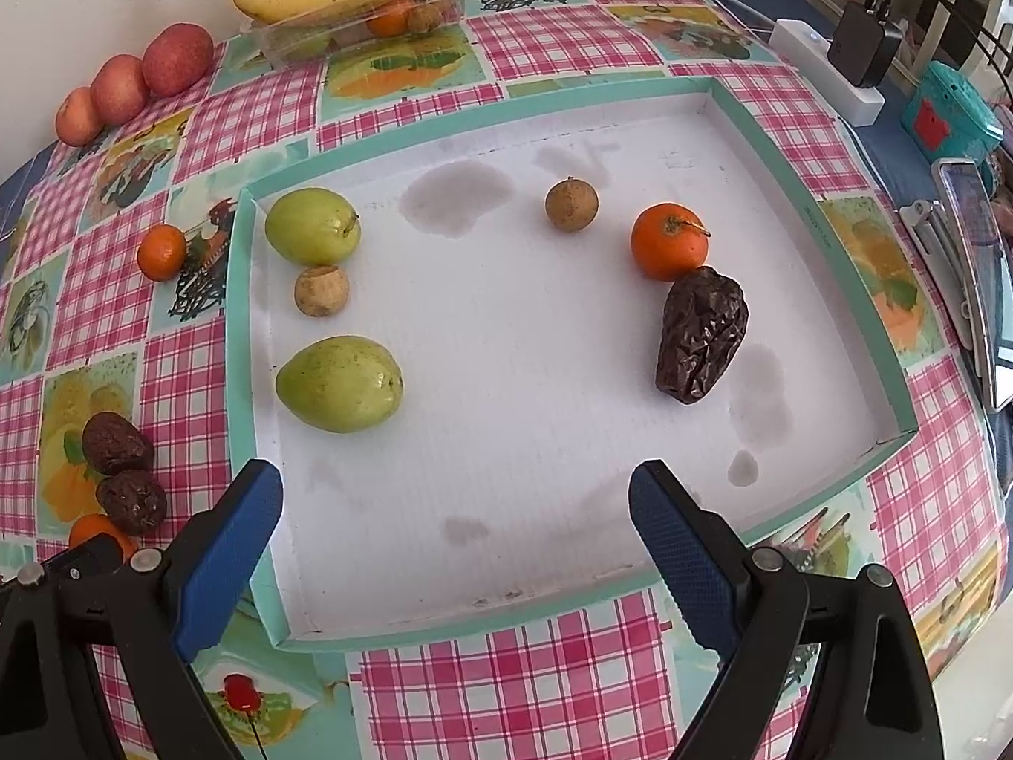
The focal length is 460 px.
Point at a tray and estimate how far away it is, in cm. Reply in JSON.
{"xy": [481, 510], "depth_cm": 17.2}
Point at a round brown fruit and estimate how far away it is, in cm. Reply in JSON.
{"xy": [572, 202], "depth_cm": 19.5}
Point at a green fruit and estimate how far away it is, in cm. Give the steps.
Pixel: (344, 383)
Edge pixels: (324, 339), (355, 431)
Size in the image = sqrt((355 - 324)^2 + (431 - 339)^2) = 97 px
Physical size: about 3.7 cm
Distance from the camera = focal length * physical size / size in the image = 460 * 3.7 / 97 = 17.5 cm
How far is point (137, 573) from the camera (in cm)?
6.1
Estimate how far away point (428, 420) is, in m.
0.190
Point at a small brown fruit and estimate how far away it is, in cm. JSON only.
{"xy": [320, 289], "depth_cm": 20.0}
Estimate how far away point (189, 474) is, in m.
0.198
